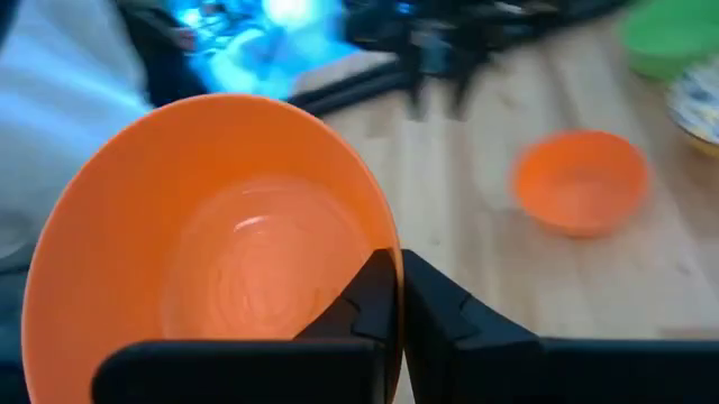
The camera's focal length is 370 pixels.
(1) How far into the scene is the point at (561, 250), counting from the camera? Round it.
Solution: Maybe 37 cm.
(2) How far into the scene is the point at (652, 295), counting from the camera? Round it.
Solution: Maybe 31 cm.
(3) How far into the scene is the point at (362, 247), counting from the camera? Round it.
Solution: Maybe 14 cm.
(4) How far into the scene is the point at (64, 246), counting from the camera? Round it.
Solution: Maybe 12 cm.
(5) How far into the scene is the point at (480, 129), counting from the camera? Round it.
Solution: Maybe 51 cm.
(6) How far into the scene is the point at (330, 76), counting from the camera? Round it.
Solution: Maybe 77 cm.
